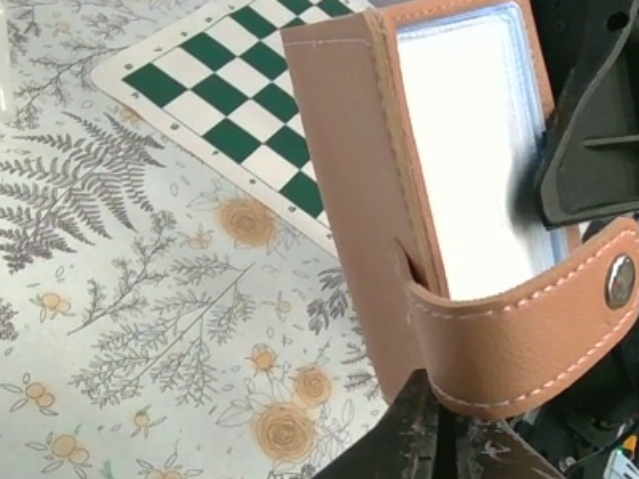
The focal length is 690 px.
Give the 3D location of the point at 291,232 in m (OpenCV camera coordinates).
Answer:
(-0.019, -0.005, 0.562)

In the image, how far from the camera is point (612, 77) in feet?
0.717

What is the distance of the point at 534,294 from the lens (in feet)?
0.324

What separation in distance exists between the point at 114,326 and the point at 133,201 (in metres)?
0.103

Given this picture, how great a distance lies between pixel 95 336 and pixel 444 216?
33.8cm

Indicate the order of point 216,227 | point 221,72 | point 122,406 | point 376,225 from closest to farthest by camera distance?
point 376,225 → point 122,406 → point 216,227 → point 221,72

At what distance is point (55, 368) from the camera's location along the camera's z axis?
0.430 m

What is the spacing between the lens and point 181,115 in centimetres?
59.2

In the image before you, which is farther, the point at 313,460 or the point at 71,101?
the point at 71,101

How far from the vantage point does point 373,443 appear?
9.9 centimetres

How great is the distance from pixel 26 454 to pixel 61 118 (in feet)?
0.830

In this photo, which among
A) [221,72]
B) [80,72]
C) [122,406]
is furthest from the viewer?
[221,72]

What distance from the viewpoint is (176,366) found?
457 millimetres

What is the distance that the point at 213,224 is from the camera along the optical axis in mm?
538

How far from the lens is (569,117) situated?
0.639 ft

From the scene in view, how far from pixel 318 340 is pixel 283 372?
4.0 cm

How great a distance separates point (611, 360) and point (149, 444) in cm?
34.1

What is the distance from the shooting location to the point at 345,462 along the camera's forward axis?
92mm

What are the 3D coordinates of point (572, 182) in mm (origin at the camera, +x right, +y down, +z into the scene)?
(74, -17, 194)

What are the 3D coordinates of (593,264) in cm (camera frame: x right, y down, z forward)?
(4.4, 0.4, 10.5)

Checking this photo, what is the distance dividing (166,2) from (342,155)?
55.4 centimetres

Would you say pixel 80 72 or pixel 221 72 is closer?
pixel 80 72

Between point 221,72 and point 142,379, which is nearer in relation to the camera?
point 142,379
